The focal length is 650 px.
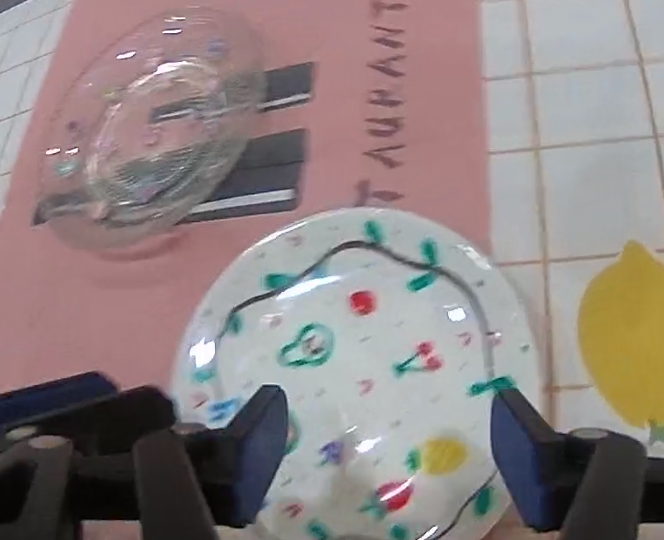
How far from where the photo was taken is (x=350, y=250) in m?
0.263

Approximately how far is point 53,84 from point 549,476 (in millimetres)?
416

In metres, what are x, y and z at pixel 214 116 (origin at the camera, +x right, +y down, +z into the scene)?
(-0.062, -0.079, 0.330)

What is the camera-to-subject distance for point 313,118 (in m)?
0.304

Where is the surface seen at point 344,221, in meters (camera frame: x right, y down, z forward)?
(0.005, -0.020, 0.265)

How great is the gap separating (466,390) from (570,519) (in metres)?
0.159

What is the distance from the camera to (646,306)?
21.8cm

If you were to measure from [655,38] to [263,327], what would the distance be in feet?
0.698

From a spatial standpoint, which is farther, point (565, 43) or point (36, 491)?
point (565, 43)

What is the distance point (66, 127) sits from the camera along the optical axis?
0.380 meters

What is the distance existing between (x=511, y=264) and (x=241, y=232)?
0.122 m

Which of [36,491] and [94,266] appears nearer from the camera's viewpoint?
[36,491]

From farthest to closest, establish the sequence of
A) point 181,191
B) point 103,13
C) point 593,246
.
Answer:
1. point 103,13
2. point 181,191
3. point 593,246

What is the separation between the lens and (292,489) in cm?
24.1

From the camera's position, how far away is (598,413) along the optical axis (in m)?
0.213

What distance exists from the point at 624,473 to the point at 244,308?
207 millimetres

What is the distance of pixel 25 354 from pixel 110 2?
250 millimetres

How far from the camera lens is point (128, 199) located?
13.07 inches

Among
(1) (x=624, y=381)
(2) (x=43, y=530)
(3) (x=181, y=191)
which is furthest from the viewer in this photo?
(3) (x=181, y=191)

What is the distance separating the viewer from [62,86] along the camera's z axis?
401 millimetres

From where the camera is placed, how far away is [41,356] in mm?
323

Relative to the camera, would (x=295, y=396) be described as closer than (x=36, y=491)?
No

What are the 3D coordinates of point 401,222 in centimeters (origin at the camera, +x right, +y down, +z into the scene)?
(2.7, -1.9, 25.4)
